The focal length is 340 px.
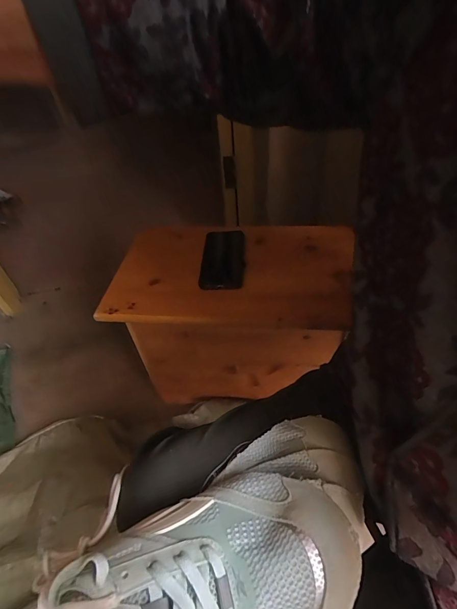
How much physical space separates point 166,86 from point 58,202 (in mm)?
1449

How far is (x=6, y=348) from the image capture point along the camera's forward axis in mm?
970

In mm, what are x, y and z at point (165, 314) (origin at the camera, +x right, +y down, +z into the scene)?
(-100, 17, 543)

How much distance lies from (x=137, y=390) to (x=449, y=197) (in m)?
0.865

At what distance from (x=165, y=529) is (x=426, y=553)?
0.618 ft

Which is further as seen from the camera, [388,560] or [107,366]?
[107,366]

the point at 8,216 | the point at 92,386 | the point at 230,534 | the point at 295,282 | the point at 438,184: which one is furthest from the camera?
the point at 8,216

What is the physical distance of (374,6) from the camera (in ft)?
0.679

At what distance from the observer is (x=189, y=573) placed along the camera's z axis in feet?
0.690

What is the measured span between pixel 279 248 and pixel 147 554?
1.752ft

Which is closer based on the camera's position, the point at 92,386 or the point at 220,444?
the point at 220,444

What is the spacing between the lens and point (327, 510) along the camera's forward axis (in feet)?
0.769

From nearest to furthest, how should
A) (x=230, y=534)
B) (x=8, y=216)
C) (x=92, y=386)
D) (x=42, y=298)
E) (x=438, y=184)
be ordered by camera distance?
(x=438, y=184) → (x=230, y=534) → (x=92, y=386) → (x=42, y=298) → (x=8, y=216)

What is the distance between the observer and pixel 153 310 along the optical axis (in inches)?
21.65

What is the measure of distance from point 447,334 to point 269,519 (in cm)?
17.0

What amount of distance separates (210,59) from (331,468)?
14.58 inches

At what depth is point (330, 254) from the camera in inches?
24.64

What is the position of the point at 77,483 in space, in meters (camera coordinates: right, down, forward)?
(-0.325, 0.386, 0.739)

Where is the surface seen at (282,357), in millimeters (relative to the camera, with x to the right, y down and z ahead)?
(110, 109, 703)

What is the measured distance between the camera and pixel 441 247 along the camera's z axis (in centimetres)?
19.5

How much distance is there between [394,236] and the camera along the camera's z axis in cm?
24.1

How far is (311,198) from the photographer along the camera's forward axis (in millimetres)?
895

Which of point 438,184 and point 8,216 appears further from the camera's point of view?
point 8,216
